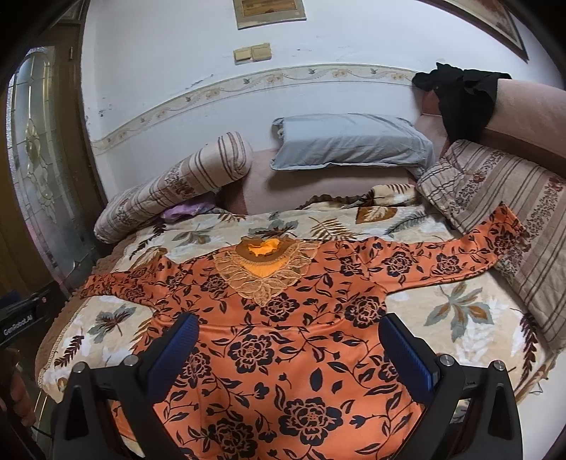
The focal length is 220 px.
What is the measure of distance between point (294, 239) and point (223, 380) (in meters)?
0.384

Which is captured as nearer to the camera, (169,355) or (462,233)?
(169,355)

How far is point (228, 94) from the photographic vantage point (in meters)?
0.791

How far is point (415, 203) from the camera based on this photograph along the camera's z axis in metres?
0.669

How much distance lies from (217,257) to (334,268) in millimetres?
307

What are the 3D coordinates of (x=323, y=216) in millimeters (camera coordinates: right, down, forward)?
(117, -101, 670)

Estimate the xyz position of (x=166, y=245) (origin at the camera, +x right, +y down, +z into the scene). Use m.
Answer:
(-0.408, -0.013, 0.655)

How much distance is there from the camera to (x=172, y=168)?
63.3cm

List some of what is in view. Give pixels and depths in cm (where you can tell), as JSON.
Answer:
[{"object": "black garment", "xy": [463, 99]}, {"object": "striped cushion", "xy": [502, 198]}, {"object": "grey pillow", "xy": [350, 142], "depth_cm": 60.9}]

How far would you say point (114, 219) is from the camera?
645 mm

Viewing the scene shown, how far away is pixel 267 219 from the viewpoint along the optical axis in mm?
710

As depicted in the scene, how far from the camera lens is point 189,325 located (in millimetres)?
104

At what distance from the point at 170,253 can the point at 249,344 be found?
44.1 cm

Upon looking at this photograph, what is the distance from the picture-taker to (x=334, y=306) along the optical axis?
374mm

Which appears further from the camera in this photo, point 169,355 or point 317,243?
point 317,243

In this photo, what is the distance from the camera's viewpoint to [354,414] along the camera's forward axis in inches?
8.08

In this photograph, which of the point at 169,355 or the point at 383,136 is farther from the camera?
the point at 383,136

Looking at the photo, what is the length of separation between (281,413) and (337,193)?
65.5cm
